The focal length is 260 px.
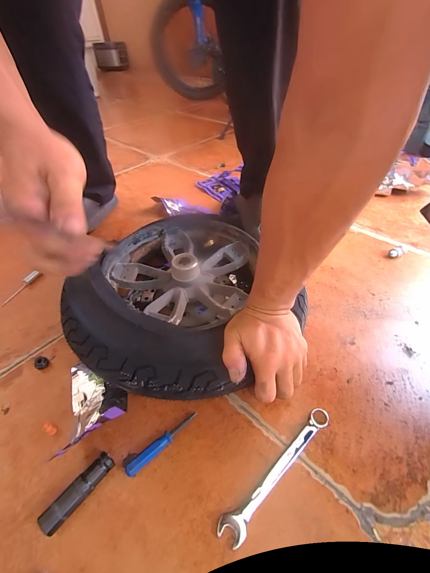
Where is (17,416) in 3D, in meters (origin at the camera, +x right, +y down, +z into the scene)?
(-0.260, 0.170, 0.343)

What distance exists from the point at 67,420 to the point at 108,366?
0.107 metres

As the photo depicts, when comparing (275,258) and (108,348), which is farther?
(108,348)

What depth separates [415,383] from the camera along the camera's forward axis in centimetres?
35.5

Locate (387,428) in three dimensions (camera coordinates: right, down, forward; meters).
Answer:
(0.209, 0.173, 0.317)

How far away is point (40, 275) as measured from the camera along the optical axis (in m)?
0.528

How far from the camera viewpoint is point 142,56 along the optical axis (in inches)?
79.56

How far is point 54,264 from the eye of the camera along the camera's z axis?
227mm

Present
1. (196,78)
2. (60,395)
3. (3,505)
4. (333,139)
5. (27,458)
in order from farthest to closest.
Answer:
(196,78) → (60,395) → (27,458) → (3,505) → (333,139)

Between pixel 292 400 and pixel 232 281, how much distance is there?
239mm

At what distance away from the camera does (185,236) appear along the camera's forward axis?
514 millimetres

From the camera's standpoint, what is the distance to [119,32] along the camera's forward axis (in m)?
1.941

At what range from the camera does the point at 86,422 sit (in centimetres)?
30.7

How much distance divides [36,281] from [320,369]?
0.544 meters

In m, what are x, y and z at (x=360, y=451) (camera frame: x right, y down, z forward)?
(0.168, 0.192, 0.303)

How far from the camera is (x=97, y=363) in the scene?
314 mm

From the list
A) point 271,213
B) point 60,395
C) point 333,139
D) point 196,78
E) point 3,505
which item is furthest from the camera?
point 196,78

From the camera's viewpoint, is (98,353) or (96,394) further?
(96,394)

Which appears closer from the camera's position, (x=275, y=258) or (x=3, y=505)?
(x=275, y=258)

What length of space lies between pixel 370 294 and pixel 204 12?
147.0 centimetres

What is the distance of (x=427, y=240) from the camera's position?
1.889ft

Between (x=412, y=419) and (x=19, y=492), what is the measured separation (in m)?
0.463

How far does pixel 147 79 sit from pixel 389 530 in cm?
271.5
